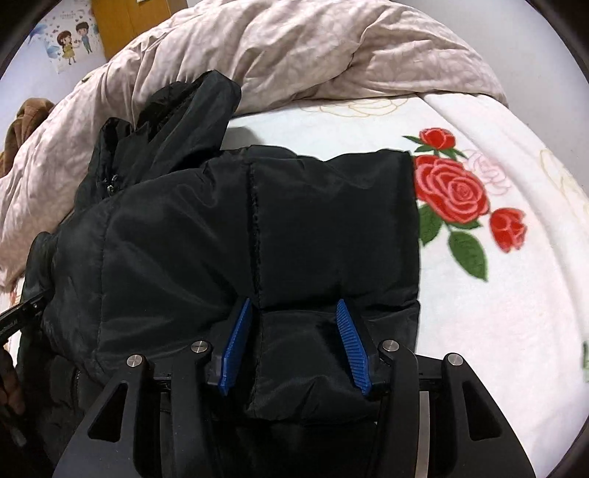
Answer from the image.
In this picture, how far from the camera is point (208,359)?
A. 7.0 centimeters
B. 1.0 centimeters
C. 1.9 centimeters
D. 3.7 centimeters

A. 7.0 centimeters

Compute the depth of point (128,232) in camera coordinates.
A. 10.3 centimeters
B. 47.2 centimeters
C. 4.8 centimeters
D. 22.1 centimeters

A. 10.3 centimeters

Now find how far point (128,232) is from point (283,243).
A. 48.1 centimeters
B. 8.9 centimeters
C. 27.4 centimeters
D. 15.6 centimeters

B. 8.9 centimeters

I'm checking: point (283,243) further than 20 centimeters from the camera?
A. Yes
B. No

B. No

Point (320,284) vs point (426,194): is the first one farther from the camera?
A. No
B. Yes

A. No

